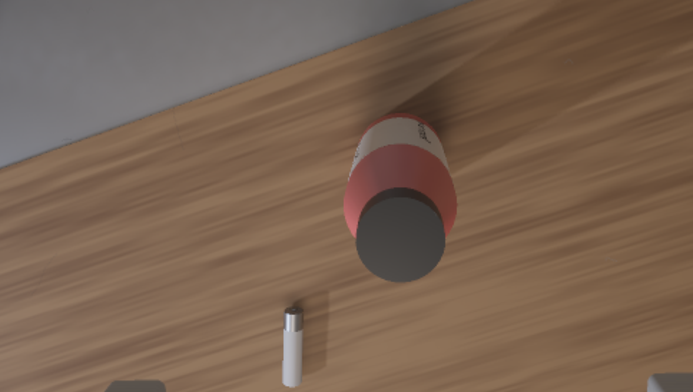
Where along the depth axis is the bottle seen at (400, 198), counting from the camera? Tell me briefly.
It's 23.5cm away.
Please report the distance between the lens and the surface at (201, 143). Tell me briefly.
Roughly 37.4cm from the viewpoint.
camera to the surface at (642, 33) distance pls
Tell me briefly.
Somewhere near 34.4cm.
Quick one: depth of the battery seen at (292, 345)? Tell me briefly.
About 38.9cm.
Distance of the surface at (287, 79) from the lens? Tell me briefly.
Close to 36.2cm.
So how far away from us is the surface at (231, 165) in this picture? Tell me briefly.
Approximately 37.6cm.
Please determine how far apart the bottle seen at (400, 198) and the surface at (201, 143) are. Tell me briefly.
Somewhere around 16.9cm.
